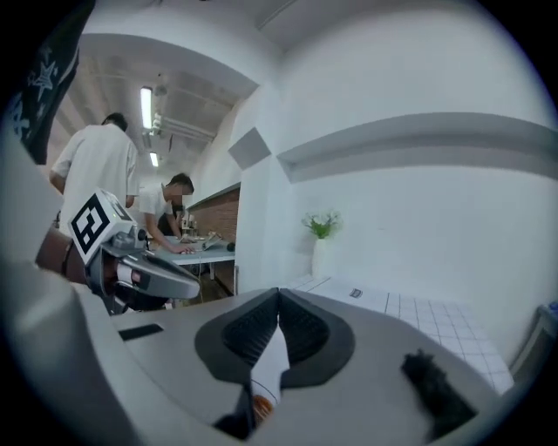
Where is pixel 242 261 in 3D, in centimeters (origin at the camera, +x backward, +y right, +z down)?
(-93.2, -28.2, 30.3)

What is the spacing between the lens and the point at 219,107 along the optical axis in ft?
6.03

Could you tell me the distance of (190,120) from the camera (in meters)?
2.07

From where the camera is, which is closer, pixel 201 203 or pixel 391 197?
pixel 391 197

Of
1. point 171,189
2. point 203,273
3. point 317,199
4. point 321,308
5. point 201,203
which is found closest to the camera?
point 321,308

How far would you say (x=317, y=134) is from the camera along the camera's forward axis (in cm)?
58.8

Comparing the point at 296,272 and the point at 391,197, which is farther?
the point at 296,272

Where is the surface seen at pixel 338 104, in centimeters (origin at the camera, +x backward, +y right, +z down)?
(-50.7, 29.3, -59.0)

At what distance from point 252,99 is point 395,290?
1.50m

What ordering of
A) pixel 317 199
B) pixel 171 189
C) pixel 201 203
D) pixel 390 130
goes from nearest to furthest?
1. pixel 390 130
2. pixel 317 199
3. pixel 171 189
4. pixel 201 203

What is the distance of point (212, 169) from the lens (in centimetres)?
200.5

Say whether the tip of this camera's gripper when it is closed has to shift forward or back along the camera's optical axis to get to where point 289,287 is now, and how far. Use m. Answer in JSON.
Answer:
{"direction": "forward", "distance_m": 0.414}

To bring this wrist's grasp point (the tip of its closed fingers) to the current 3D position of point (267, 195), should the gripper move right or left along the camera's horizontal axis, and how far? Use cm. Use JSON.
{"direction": "left", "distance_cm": 7.6}

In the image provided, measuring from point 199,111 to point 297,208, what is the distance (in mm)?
2862

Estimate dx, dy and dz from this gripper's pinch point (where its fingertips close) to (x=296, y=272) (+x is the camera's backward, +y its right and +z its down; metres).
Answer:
(-0.709, 0.110, 0.279)

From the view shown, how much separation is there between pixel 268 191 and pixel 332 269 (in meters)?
0.58

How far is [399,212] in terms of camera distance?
0.45 m

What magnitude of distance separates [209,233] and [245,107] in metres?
1.57

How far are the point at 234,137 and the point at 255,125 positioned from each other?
0.29 meters

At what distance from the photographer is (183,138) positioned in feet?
8.52

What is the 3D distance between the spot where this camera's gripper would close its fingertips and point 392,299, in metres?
0.58

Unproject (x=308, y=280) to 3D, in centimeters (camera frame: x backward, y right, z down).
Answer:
(-61.1, 13.5, 29.3)

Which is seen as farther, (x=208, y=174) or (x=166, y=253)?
(x=208, y=174)

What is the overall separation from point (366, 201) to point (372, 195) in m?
0.04

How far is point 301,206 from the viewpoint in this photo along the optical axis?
32.84 inches

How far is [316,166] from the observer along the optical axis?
0.77 metres

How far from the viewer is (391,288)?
1.434 ft
